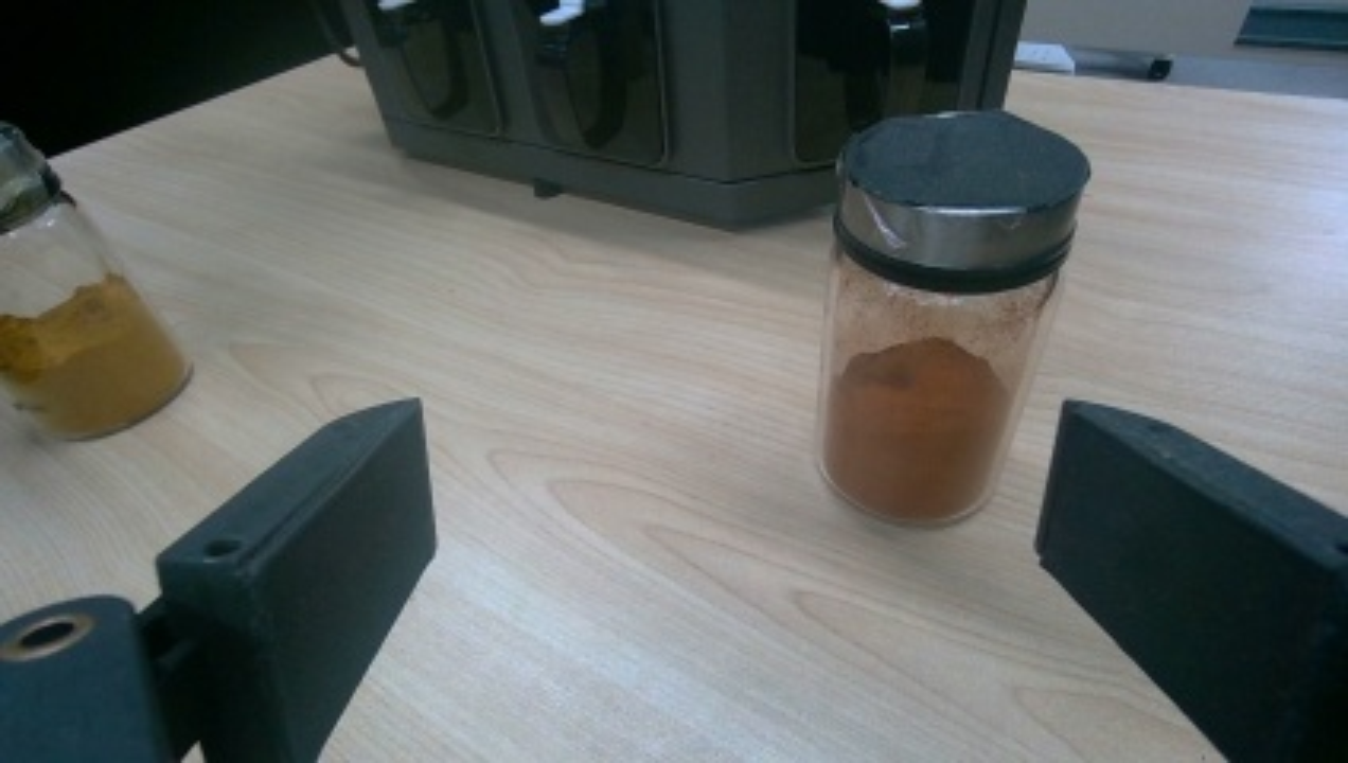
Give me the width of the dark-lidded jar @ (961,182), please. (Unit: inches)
about 2.3 in
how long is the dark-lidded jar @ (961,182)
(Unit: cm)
about 12.3 cm
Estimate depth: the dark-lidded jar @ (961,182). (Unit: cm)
about 16.6 cm
